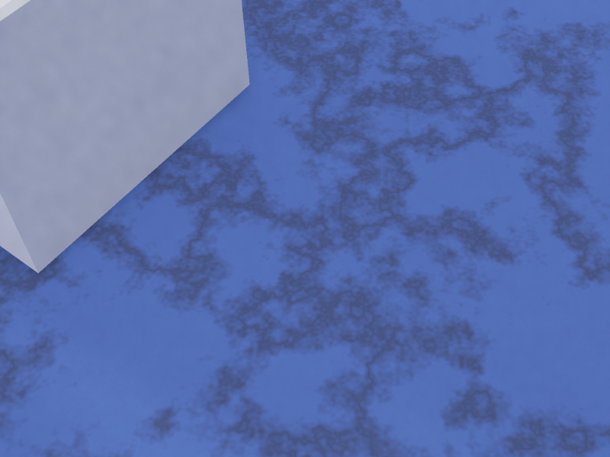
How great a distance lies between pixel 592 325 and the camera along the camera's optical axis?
0.979 ft

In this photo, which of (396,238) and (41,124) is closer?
(41,124)

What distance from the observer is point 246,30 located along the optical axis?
39.6cm

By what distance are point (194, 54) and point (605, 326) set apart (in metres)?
0.179

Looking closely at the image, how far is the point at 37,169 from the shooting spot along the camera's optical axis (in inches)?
11.28

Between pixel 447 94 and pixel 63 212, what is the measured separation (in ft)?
0.546

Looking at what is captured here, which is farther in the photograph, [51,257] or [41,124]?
[51,257]

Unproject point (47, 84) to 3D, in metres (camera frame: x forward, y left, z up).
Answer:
(0.271, 0.081, 0.045)

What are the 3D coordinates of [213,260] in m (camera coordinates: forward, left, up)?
(0.318, 0.034, -0.012)

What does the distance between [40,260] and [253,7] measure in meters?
0.165

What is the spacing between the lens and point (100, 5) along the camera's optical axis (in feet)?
0.897

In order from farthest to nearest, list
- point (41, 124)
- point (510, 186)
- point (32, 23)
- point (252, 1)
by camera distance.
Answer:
point (252, 1)
point (510, 186)
point (41, 124)
point (32, 23)

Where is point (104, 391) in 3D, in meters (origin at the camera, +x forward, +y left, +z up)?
(0.287, 0.067, -0.054)

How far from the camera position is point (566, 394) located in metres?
0.283

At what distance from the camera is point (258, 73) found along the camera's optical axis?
378mm

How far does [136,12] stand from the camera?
28.9 centimetres

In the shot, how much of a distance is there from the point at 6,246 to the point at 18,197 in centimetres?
3.8

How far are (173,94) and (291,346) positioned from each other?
108 mm

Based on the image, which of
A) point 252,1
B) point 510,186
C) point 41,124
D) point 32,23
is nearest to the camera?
point 32,23

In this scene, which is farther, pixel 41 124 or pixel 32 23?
pixel 41 124

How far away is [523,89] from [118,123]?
0.172m

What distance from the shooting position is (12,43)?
0.825 feet

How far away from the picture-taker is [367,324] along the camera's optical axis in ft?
0.986
